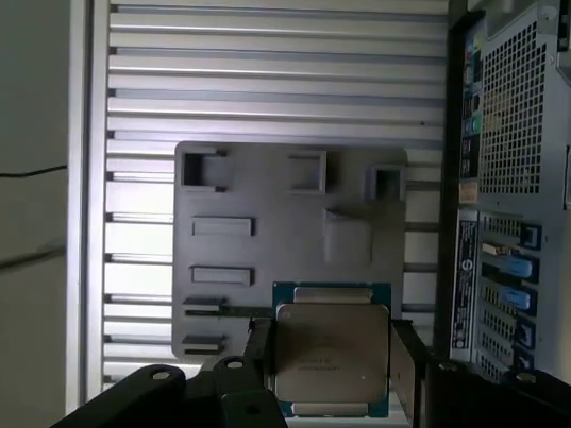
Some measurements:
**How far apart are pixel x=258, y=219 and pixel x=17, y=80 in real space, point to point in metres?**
1.229 metres.

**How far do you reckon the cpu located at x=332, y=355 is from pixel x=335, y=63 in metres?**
0.309 metres.

